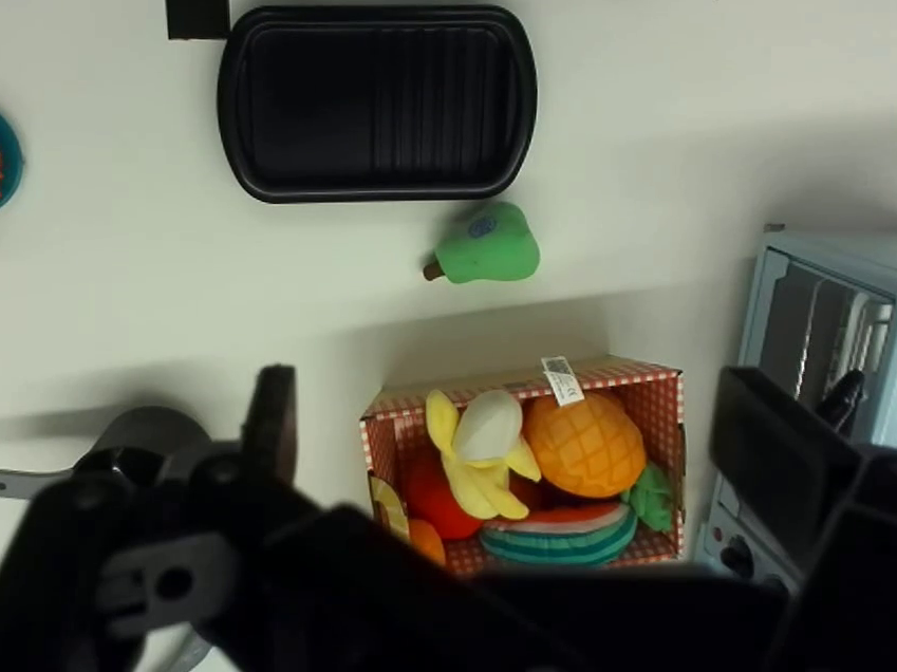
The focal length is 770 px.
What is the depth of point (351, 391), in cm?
72.6
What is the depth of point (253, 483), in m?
0.11
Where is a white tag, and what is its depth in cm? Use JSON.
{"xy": [557, 369], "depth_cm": 62.2}
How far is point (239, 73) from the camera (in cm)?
61.2
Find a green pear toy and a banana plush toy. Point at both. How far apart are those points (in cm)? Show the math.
Green pear toy: pixel (487, 250), depth: about 63.9 cm
Banana plush toy: pixel (478, 437), depth: about 60.5 cm
Difference across the image: about 14.9 cm
Depth difference = 63.9 - 60.5 = 3.4 cm
Straight-line distance = sqrt(difference across the image^2 + depth difference^2) = sqrt(14.9^2 + 3.4^2) = 15.3 cm
